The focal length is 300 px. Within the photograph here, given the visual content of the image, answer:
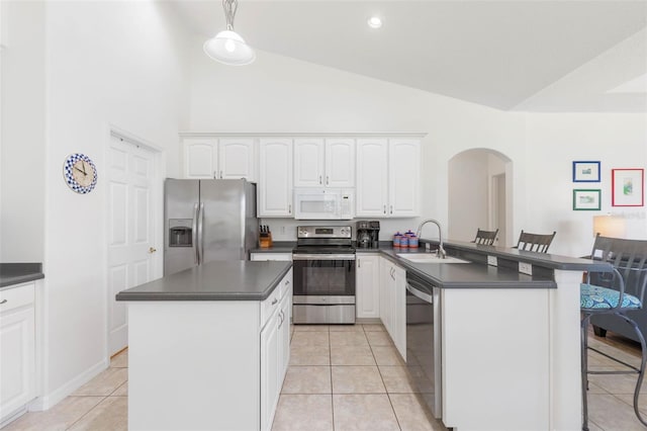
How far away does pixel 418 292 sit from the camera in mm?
1987

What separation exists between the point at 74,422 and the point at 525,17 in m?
4.61

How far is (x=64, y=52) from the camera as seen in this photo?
217cm

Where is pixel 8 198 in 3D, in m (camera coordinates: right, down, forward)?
(-2.13, -0.11, 2.00)

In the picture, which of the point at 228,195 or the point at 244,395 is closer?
the point at 244,395

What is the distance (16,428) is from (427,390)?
253 cm

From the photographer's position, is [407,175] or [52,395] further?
[407,175]

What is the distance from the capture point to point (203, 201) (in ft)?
11.2

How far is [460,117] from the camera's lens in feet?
14.0

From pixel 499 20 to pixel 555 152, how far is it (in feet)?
8.22

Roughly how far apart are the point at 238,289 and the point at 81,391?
1.84 m

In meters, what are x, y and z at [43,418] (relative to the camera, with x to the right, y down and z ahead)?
(-1.80, 1.31, 1.90)

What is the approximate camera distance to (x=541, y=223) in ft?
14.1

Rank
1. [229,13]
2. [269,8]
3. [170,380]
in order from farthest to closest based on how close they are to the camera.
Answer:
[269,8] → [229,13] → [170,380]

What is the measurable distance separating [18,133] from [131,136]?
95 centimetres

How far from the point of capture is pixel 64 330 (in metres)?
2.14

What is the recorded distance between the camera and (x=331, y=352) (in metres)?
2.81

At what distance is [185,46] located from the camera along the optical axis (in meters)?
4.10

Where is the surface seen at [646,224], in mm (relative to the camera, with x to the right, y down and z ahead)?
(4732, 126, 4324)

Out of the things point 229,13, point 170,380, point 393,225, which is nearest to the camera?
point 170,380

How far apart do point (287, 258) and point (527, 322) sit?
2500mm

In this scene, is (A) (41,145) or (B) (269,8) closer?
(A) (41,145)

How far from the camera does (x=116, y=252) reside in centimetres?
280
